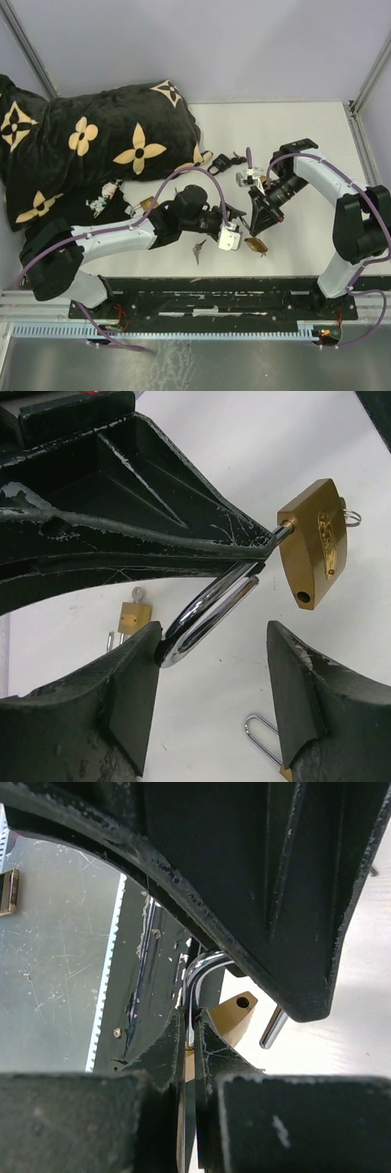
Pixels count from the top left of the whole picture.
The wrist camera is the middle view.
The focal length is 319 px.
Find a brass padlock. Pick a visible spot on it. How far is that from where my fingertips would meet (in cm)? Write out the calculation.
Where the fingertips would meet: pixel (213, 626), depth ≈ 14.9 cm
Brass padlock: pixel (317, 541), depth ≈ 15.2 cm
Ahead = object depth - fingertip depth = 15.2 - 14.9 = 0.3 cm
Right of the fingertips ≈ 5.0 cm
Down from the fingertips ≈ -4.0 cm
Distance = √(ahead² + right² + down²) = √(0.3² + 5.0² + (-4.0)²) = 6.4 cm
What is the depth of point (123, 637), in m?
0.411
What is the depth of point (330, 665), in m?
0.092
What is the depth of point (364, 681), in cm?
8.0
